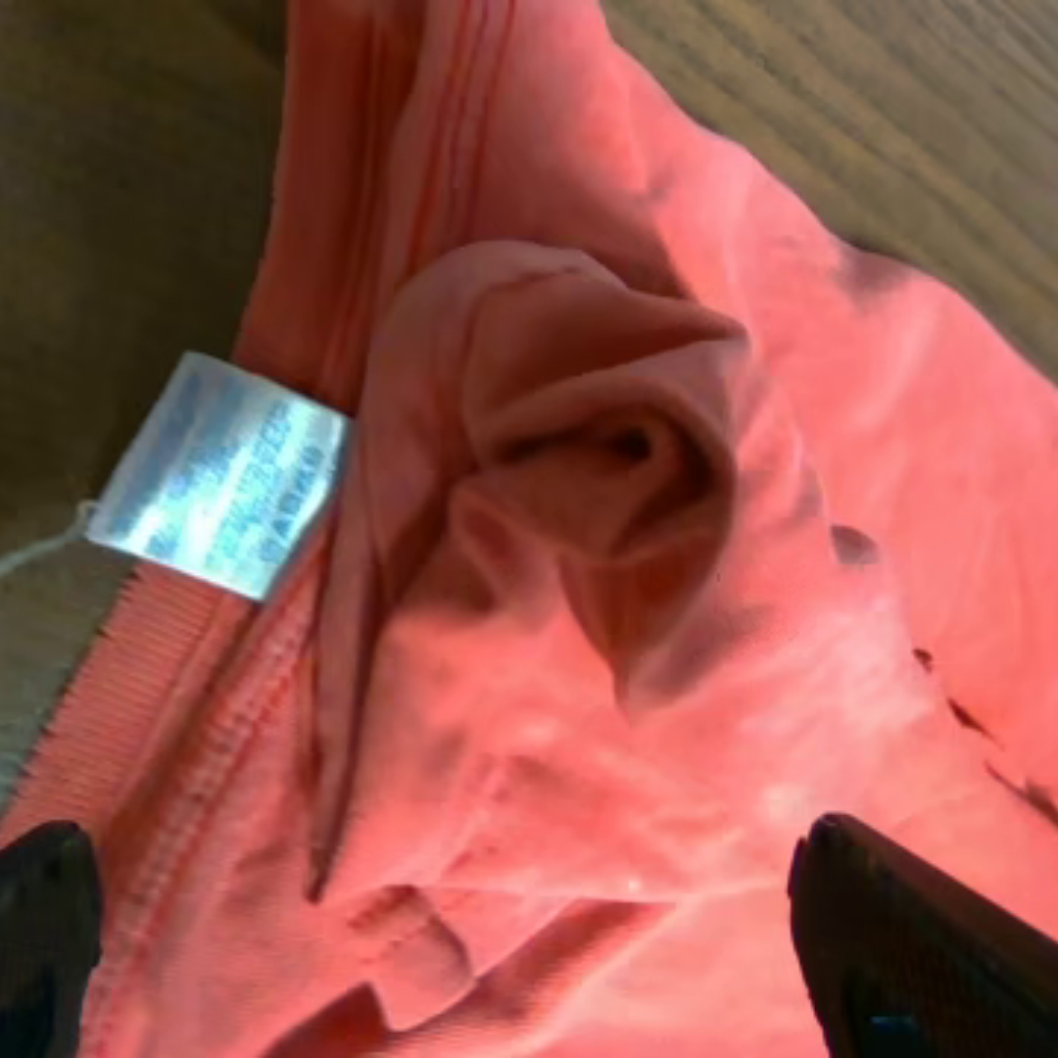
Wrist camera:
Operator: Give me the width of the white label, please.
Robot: About 29 mm.
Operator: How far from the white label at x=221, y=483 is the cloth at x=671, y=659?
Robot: About 74 mm.
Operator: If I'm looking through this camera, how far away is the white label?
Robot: About 143 mm.
